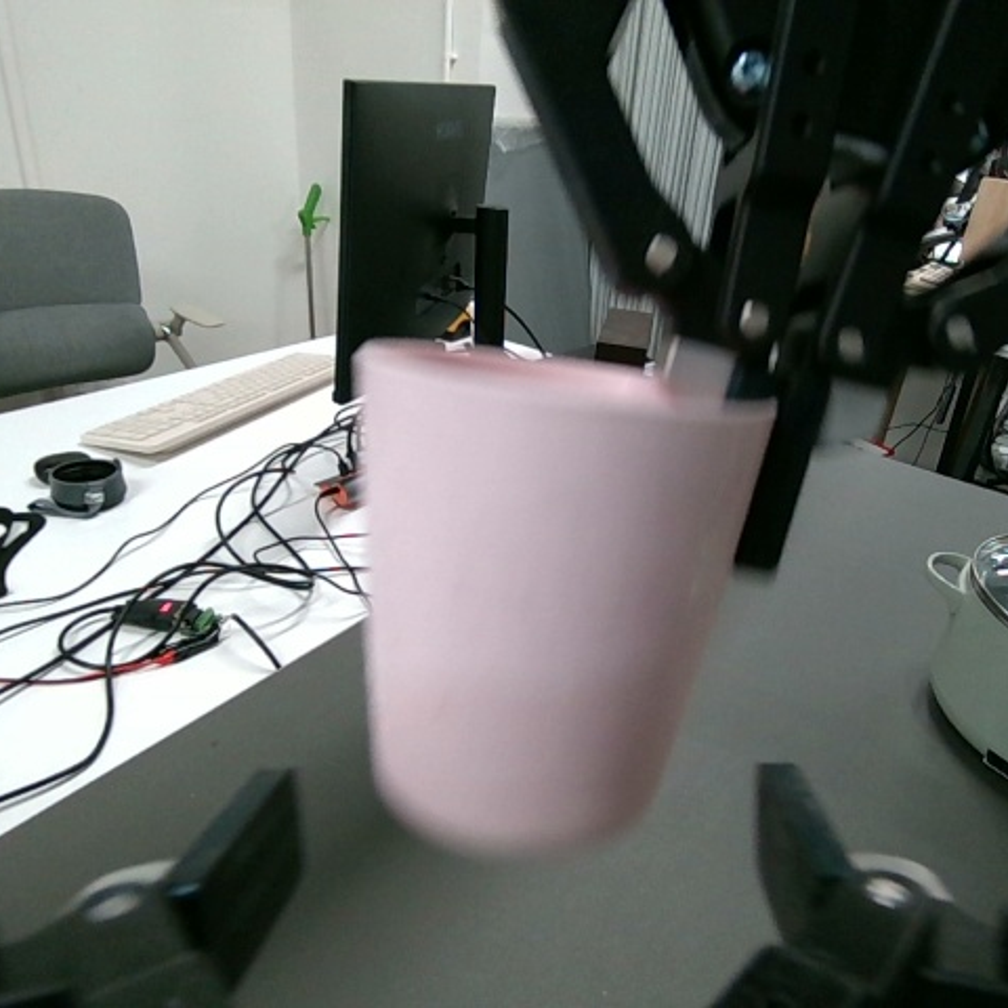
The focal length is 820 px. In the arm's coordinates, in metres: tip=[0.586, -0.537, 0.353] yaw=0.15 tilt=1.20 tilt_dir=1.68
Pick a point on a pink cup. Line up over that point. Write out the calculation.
Pink cup: pixel (559, 502)
Going straight down, the gripper lands at: (531, 820)
Offset right in the image: about 0.000 m
Offset up in the image: about -0.003 m
Image right, in the arm's axes = (cos(yaw), sin(yaw)) = (cos(0.15), sin(0.15)) = (0.989, 0.149)
Image up, in the arm's axes = (-sin(yaw), cos(yaw)) = (-0.149, 0.989)
Move = offset right * image right + offset up * image up = 0.000 * (0.989, 0.149) + (-0.003) * (-0.149, 0.989) = (0.000, -0.003) m
New position = tip + move = (0.586, -0.537) + (0.000, -0.003) = (0.586, -0.540) m
Length of the move = sqrt(0.000^2 + (-0.003)^2) = 0.003 m
Lined up to begin with (within 0.02 m)? 0.003 < 0.02, so yes
